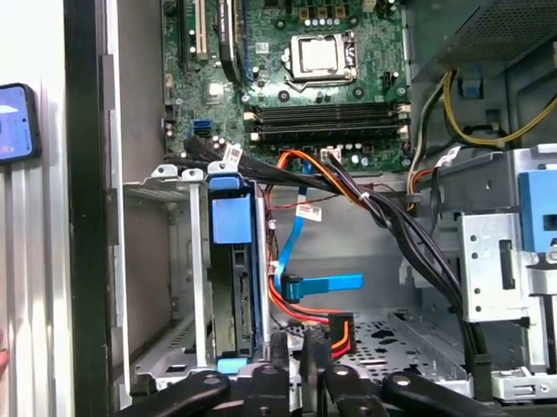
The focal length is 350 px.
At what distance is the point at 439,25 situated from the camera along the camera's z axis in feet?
0.952

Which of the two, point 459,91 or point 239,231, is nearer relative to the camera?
point 239,231

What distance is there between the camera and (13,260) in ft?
1.169

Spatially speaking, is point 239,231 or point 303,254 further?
point 303,254

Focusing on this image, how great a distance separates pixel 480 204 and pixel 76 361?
264mm

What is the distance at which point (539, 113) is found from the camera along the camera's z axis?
313mm

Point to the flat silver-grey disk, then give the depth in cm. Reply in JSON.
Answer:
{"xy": [232, 278], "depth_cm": 20.5}

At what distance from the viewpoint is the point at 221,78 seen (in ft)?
1.131

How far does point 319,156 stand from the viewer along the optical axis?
322 mm

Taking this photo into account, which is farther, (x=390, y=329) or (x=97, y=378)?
(x=390, y=329)

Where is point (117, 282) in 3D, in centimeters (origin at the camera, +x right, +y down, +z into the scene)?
(-8.7, 3.8, 18.8)

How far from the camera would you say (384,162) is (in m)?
0.343

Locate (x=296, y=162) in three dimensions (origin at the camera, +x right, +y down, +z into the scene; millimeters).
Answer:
(18, -48, 326)

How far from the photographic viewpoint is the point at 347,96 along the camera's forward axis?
1.129 ft

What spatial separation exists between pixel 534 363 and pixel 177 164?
0.285 meters

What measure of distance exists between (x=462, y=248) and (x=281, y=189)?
154 mm

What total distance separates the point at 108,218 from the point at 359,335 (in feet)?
0.752

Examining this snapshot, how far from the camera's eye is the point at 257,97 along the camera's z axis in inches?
13.54
